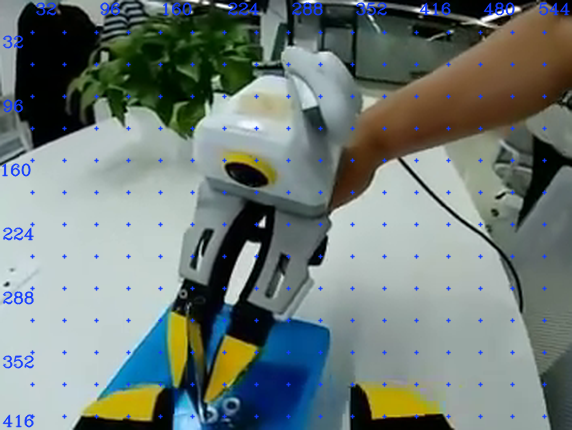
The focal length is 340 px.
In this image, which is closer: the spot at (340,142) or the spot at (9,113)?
the spot at (340,142)

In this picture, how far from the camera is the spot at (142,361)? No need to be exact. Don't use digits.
twenty centimetres

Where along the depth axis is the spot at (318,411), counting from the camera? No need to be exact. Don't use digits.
twenty-two centimetres

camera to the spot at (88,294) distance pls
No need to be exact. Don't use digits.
thirty-two centimetres

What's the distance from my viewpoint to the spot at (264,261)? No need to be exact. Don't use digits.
twenty centimetres

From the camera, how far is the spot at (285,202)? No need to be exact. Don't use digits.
nineteen centimetres

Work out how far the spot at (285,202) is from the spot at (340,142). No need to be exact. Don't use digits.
five centimetres

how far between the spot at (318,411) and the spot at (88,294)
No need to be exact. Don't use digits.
twenty-seven centimetres

